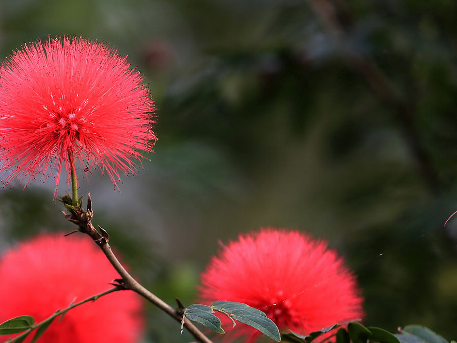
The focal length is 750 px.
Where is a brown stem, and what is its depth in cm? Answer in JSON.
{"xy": [175, 315], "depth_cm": 27.1}
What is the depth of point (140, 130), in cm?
28.5
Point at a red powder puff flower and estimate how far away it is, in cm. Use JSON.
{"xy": [64, 112], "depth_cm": 27.7}
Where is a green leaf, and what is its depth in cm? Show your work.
Pixel: (249, 317)
Opposite edges: (215, 301), (280, 332)
Size in the image = sqrt((280 - 215)^2 + (332 - 301)^2) = 72 px
Actual size ≈ 2.5 cm
Distance from the camera = focal length * actual size / size in the image = 750 * 2.5 / 72 = 26.0 cm
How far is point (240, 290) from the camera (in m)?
0.287
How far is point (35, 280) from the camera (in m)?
0.374
